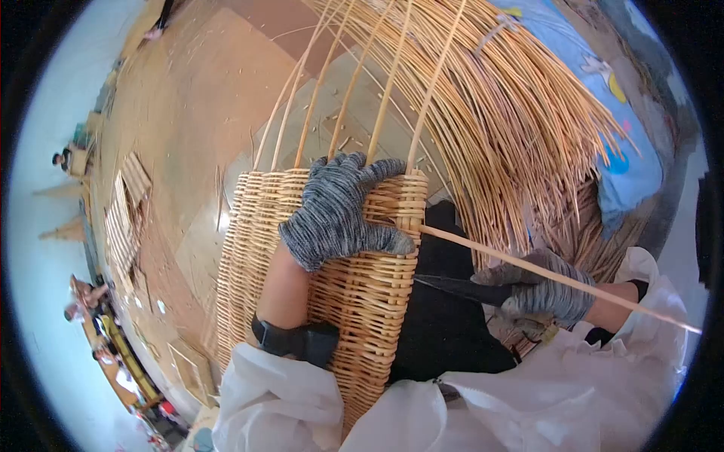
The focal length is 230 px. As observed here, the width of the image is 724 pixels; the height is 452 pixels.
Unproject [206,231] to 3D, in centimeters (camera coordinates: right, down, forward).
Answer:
(-67.9, -0.6, 86.8)

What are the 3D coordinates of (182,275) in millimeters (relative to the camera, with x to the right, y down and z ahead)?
(-949, 227, 955)

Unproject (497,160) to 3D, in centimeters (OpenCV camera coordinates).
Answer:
(38.5, -20.1, 54.6)

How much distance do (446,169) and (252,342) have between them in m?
0.633

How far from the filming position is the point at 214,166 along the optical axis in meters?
0.808

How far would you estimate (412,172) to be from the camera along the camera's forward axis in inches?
8.99

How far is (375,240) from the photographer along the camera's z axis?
0.213m

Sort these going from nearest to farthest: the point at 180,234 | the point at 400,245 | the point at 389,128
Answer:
the point at 400,245
the point at 389,128
the point at 180,234

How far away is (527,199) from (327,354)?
2.214 feet

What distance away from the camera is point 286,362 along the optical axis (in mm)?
211

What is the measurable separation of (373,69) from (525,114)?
19.59 inches

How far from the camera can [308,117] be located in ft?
1.001

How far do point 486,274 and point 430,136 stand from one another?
0.544 metres

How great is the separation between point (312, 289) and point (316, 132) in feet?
1.894

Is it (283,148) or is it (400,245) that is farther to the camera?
(283,148)

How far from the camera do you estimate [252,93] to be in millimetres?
718

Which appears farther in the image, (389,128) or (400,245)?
(389,128)

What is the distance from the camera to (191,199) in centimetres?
88.3

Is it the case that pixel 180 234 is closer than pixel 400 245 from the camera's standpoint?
No

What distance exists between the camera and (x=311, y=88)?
0.669 m

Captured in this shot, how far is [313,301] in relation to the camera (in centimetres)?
27.9

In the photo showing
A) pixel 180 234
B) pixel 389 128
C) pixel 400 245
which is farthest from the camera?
pixel 180 234

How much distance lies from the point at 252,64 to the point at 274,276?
3.095 feet
